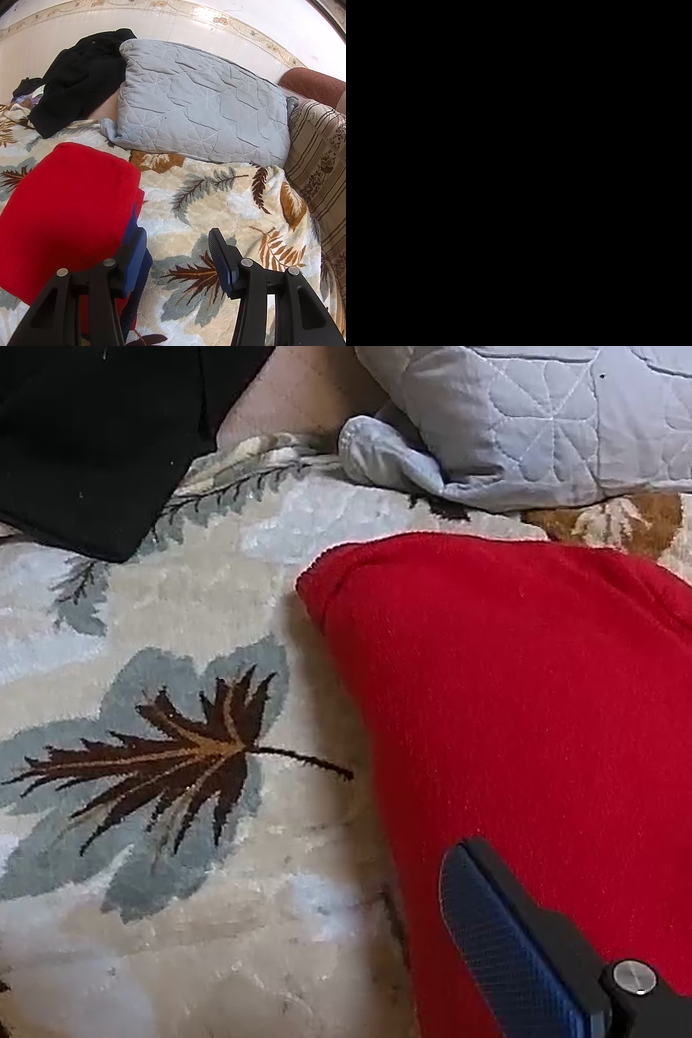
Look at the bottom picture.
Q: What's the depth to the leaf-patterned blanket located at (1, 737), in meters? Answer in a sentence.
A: The z-distance from the camera to the leaf-patterned blanket located at (1, 737) is 0.255 m.
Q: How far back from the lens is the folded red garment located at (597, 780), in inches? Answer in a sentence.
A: In this image, the depth of the folded red garment located at (597, 780) is roughly 7.2 in.
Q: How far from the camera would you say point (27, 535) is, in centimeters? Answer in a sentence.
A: The distance from the camera to point (27, 535) is 36.0 cm.
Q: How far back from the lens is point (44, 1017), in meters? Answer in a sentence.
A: Relative to the camera, point (44, 1017) sits at a depth of 0.174 m.
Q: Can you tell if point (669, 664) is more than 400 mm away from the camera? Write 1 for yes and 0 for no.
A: 0
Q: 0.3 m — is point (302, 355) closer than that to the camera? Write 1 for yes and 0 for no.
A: 0
